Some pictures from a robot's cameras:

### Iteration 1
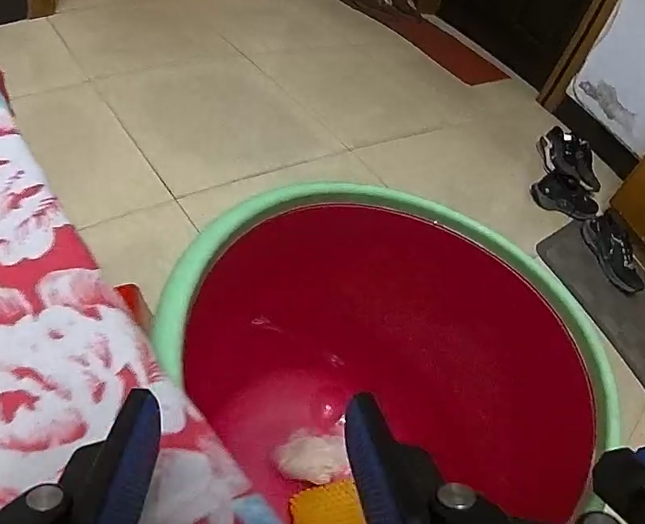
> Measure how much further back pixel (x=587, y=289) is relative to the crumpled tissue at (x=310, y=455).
829 mm
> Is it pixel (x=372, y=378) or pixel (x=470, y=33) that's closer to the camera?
Pixel (x=372, y=378)
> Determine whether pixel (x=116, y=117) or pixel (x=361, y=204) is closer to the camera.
Pixel (x=361, y=204)
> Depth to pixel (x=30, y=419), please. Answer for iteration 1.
130 mm
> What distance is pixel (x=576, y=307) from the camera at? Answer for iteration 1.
275 mm

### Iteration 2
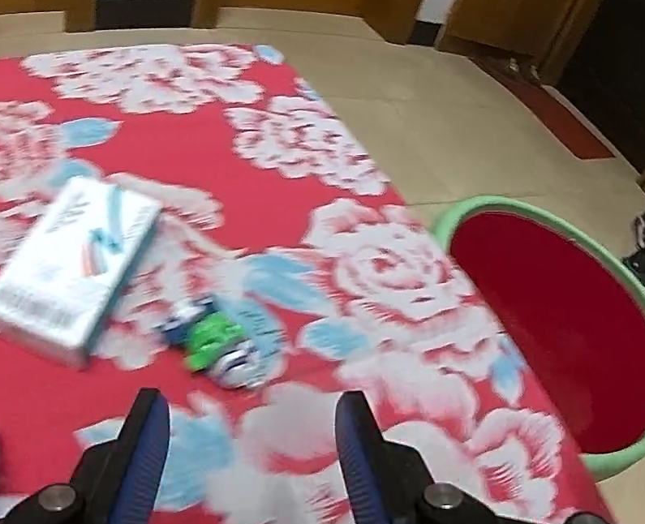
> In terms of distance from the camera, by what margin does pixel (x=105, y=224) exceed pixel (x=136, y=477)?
125 mm

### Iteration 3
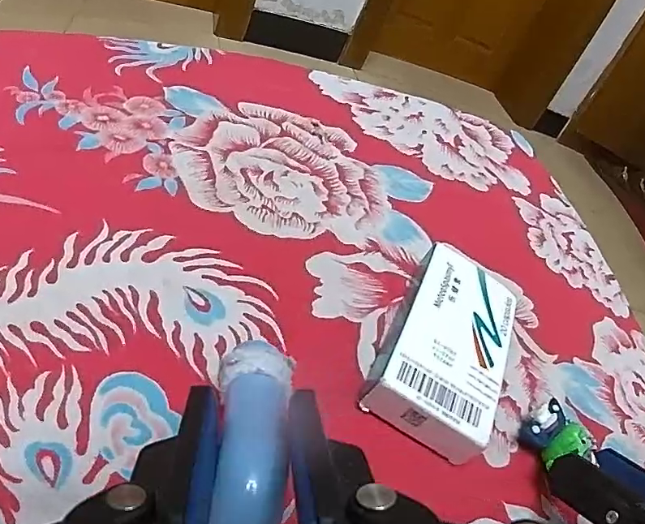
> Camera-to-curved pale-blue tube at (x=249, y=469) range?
92 mm
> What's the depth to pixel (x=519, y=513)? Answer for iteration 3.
174 mm
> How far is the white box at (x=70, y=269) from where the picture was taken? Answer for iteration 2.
189 mm
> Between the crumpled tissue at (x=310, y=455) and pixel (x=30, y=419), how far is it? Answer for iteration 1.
301 mm
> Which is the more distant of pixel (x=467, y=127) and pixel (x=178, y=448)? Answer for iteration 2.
Pixel (x=467, y=127)
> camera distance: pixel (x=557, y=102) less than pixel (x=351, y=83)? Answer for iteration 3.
No
